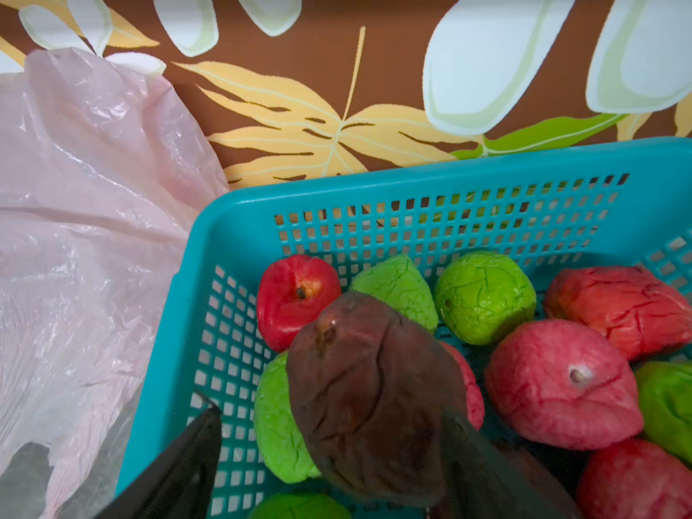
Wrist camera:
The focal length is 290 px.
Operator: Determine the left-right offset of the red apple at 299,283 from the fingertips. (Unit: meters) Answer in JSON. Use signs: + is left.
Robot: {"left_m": 0.021}
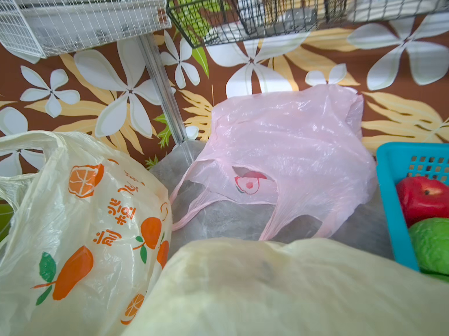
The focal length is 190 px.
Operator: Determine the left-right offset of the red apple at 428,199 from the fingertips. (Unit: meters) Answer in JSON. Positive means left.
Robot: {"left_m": -0.262}
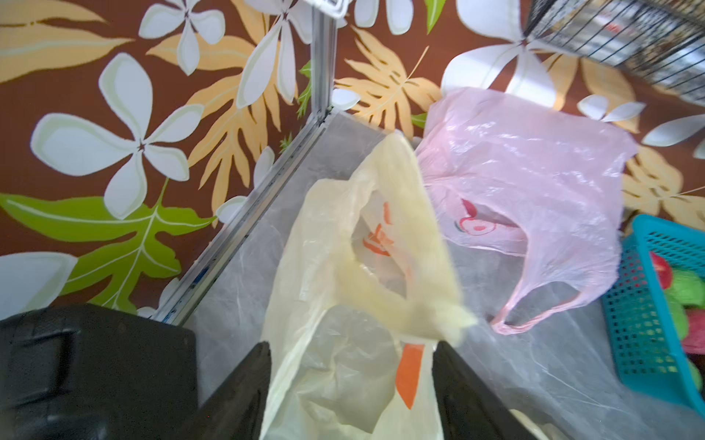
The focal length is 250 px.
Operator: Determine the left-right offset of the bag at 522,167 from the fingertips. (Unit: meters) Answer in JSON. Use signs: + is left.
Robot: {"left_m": -0.263}
